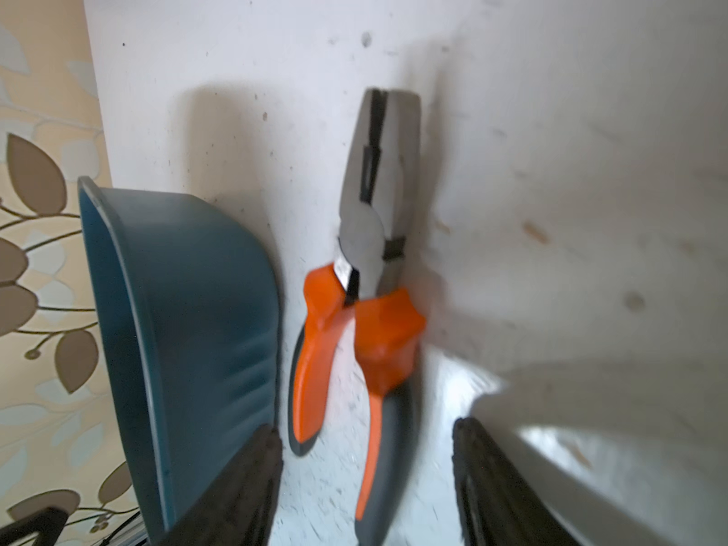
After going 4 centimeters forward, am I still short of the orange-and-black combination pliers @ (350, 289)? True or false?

false

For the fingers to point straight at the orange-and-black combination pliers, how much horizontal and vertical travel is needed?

Approximately 0.4 centimeters to the left and 3.6 centimeters up.

